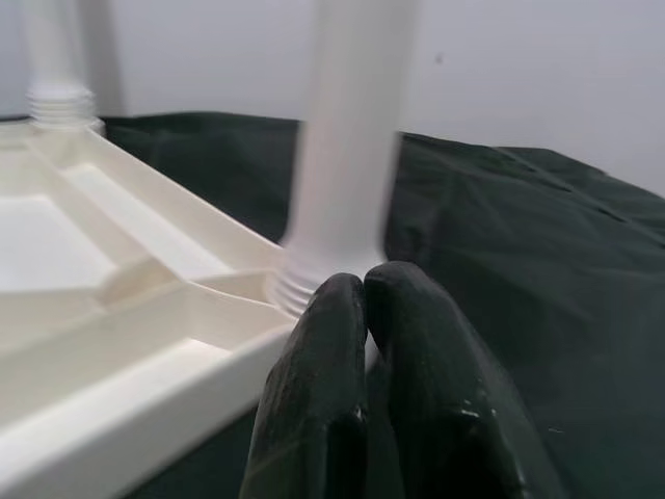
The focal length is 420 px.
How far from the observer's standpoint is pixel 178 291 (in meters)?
0.183

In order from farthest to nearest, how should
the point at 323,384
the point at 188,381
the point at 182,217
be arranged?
the point at 182,217
the point at 188,381
the point at 323,384

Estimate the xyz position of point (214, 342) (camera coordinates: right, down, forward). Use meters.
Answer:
(-0.052, 0.044, 0.187)

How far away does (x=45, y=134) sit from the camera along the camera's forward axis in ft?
1.209

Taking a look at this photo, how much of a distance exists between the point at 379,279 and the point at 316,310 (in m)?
0.017

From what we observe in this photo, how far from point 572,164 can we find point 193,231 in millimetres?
468

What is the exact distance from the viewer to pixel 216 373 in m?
0.144

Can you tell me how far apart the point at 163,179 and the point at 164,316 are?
0.146 m

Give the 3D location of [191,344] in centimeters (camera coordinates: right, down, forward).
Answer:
(-6.2, 4.5, 18.7)

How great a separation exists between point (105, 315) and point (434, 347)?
151mm

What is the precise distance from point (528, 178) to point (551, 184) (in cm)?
2.5

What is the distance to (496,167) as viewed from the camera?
1.546 feet

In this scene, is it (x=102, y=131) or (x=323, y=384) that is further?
(x=102, y=131)

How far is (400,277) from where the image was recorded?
0.084m

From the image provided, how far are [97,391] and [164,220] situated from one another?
0.149m

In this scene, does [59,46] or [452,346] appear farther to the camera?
[59,46]

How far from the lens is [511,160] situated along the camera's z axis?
48.6 centimetres

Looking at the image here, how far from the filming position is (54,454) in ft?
0.373

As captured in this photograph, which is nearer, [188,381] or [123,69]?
[188,381]

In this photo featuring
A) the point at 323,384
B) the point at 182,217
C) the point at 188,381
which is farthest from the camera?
the point at 182,217

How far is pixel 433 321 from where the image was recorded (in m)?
0.069

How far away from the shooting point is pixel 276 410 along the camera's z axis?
0.199 ft

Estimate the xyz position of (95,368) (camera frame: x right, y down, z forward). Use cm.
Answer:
(-9.4, 5.0, 16.6)
